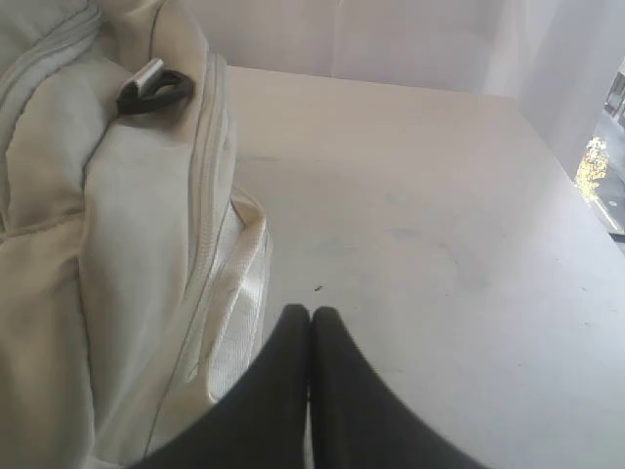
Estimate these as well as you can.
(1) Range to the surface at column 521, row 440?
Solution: About 26.3 centimetres
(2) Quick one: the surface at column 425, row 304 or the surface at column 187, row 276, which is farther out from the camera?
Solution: The surface at column 425, row 304
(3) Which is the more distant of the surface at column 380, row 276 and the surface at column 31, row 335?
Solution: The surface at column 380, row 276
